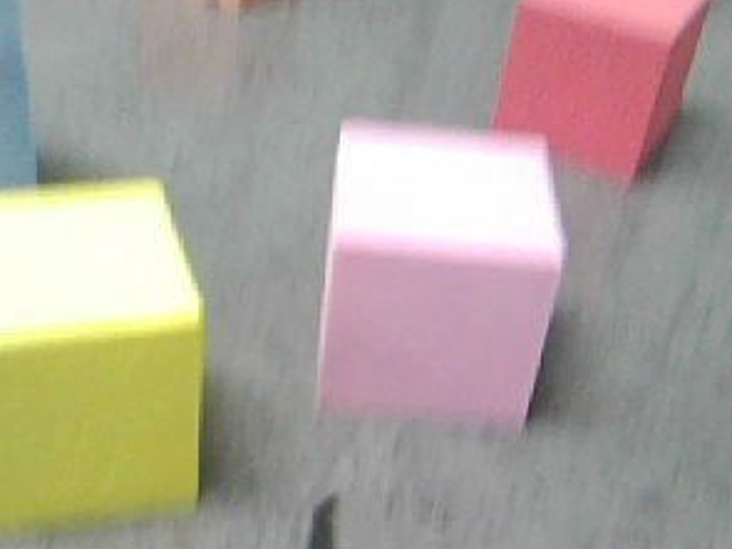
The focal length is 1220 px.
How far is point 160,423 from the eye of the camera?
0.997 ft

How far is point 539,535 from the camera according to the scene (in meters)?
0.332

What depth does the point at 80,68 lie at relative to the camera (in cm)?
53.3

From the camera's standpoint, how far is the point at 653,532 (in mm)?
339

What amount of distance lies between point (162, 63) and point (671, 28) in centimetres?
21.6

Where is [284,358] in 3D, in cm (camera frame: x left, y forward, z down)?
(2.6, 38.3, 2.7)

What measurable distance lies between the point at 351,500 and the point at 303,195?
164 mm

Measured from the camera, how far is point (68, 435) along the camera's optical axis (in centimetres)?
29.6

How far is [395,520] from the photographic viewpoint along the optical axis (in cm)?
33.0

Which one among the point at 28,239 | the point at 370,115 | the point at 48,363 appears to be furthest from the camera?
the point at 370,115

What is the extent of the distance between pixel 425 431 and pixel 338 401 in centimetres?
2.7

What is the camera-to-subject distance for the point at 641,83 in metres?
0.476

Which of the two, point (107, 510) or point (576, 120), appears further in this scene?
point (576, 120)

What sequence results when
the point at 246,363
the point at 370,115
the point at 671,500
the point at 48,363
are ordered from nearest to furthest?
the point at 48,363, the point at 671,500, the point at 246,363, the point at 370,115

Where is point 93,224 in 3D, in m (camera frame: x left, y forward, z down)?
(0.072, 0.319, -0.013)

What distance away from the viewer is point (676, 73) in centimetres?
49.9

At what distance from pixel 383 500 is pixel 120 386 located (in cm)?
8.5

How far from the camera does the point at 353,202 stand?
345 mm

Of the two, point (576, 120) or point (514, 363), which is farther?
point (576, 120)

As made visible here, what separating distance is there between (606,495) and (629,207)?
166mm

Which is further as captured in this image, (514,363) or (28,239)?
(514,363)

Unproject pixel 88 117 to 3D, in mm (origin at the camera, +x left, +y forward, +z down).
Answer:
(114, 499, -64)

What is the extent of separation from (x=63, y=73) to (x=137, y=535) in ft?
0.894
